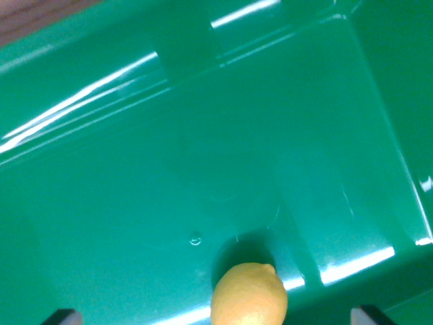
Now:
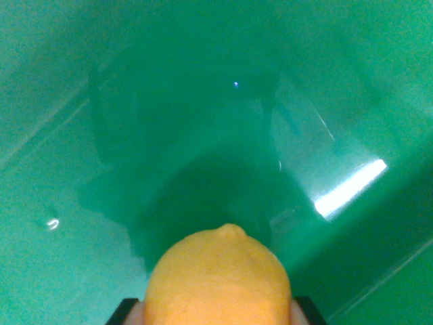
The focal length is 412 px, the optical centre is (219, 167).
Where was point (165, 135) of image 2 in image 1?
[262, 214]
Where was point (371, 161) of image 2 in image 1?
[363, 256]
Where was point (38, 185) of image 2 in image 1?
[196, 221]
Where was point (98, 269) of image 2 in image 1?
[209, 271]
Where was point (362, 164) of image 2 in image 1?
[358, 256]
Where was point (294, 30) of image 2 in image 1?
[339, 181]
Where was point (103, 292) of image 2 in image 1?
[207, 283]
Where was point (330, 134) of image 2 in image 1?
[345, 236]
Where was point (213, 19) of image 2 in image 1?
[302, 167]
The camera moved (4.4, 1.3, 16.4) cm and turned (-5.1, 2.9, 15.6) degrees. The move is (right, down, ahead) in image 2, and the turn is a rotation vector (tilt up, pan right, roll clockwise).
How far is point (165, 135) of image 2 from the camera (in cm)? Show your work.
In image 1: (262, 214)
Lens distortion: small
With the camera's turn undone = (262, 214) rotated by (5.1, -2.9, -15.6) degrees = (247, 167)
Shift in x = 247 - 165 = 82 px
Pixels from centre = 247 - 219 = 28 px
Depth = (focal length * move right - pixels from centre * move ahead) / shift = (412 * 4.4 - 28 * 16.4) / 82 = (1812.8 - 459.2) / 82 = 1353.6 / 82 = 16.5 cm
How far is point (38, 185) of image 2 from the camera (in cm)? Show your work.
In image 1: (196, 221)
Lens distortion: small
With the camera's turn undone = (196, 221) rotated by (5.1, -2.9, -15.6) degrees = (186, 192)
Shift in x = 186 - 38 = 148 px
Pixels from centre = 186 - 219 = -33 px
Depth = (focal length * move right - pixels from centre * move ahead) / shift = (412 * 4.4 - (-33) * 16.4) / 148 = (1812.8 - (-541.2)) / 148 = 2354 / 148 = 15.9 cm
